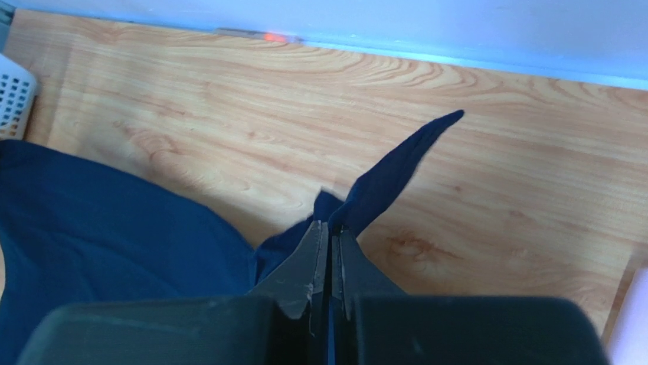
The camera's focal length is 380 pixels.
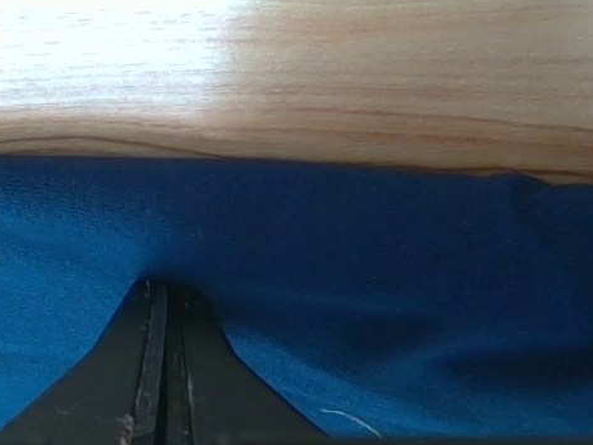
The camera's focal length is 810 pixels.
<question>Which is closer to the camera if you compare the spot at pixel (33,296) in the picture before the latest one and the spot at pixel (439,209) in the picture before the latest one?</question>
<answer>The nearer one is the spot at pixel (439,209) in the picture before the latest one.</answer>
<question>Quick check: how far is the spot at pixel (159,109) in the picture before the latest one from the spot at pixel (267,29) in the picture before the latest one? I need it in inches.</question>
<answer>I'd say 6.5 inches.</answer>
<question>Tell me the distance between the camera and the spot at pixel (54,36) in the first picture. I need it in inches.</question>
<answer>Close to 22.8 inches.</answer>
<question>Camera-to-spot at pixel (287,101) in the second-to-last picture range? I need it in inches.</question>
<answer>14.6 inches from the camera.</answer>
